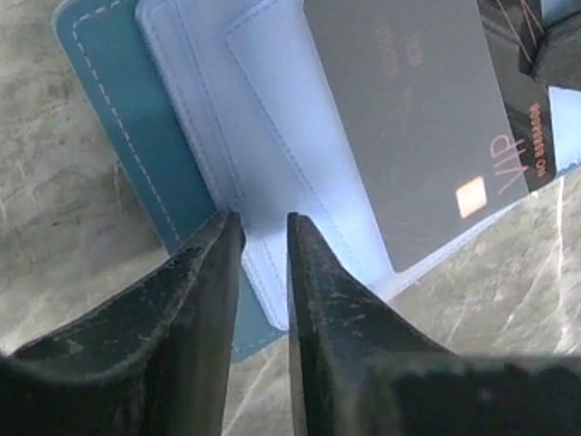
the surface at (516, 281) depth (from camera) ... 9 inches
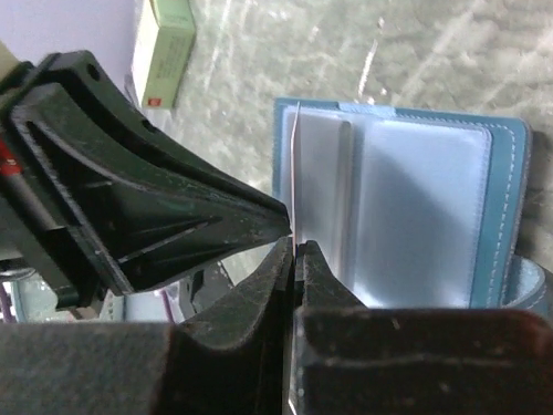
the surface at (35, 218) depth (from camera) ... 7 inches
